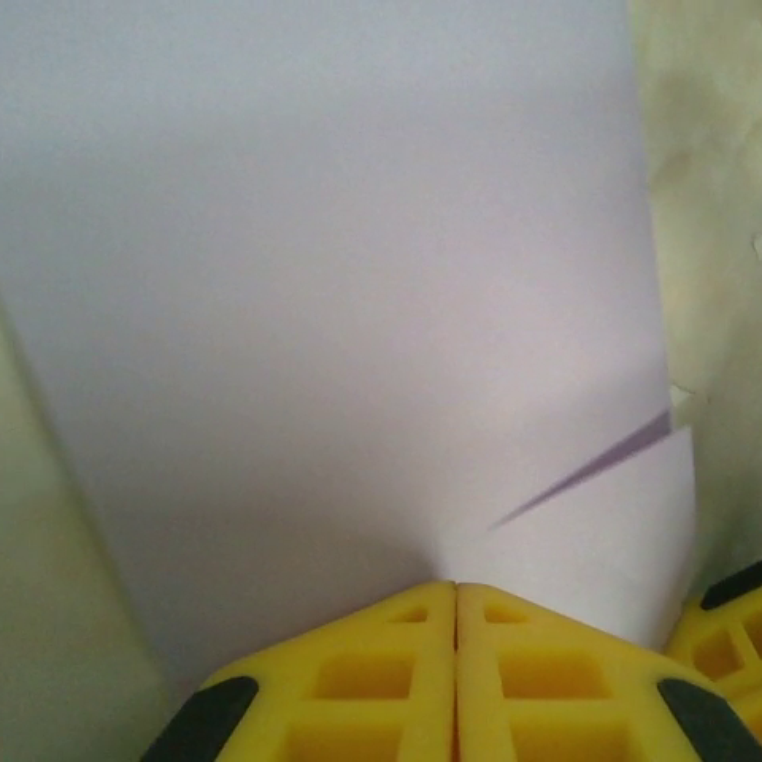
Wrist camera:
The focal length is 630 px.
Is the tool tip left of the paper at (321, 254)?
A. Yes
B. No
B. No
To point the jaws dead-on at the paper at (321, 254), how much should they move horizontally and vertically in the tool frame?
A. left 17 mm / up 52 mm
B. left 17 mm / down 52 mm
A. left 17 mm / up 52 mm
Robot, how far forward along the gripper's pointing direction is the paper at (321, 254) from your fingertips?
9 mm.
